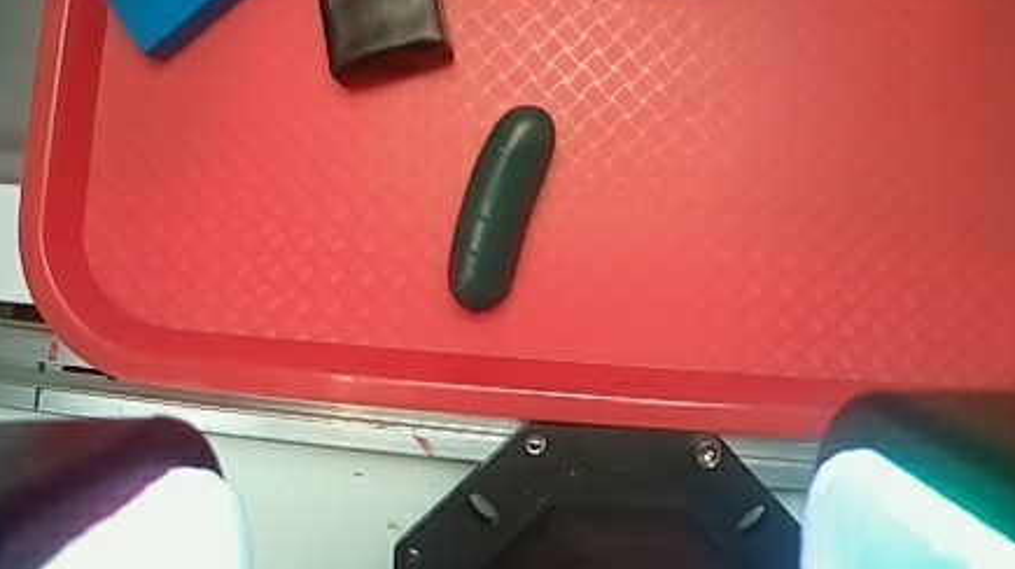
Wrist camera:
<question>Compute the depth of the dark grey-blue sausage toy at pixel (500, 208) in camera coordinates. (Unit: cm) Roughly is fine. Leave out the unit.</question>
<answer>27</answer>
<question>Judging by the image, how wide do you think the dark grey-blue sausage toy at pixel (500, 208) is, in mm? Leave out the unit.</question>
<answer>24</answer>
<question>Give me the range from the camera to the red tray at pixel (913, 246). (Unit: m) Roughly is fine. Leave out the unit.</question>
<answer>0.28</answer>
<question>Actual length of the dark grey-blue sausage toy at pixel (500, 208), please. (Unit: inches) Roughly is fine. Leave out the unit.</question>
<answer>3</answer>
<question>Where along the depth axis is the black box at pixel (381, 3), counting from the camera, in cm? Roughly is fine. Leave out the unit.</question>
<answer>28</answer>
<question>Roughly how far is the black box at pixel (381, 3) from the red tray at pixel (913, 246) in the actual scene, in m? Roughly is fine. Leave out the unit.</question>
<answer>0.22</answer>
